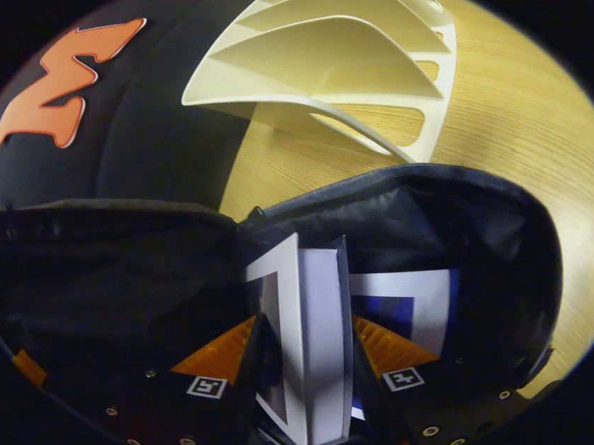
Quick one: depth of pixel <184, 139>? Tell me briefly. 432 millimeters, roughly.
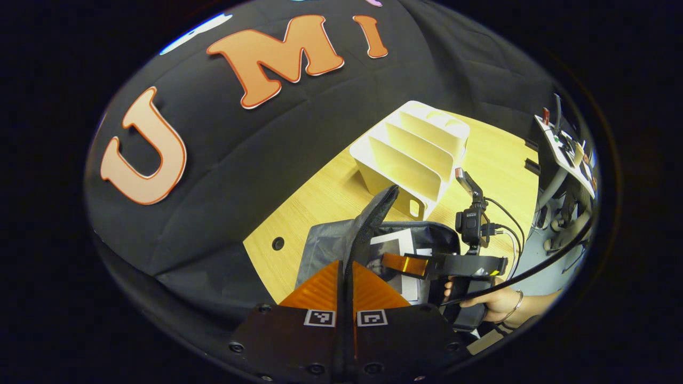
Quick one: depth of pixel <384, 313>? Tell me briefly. 63 millimeters, roughly.
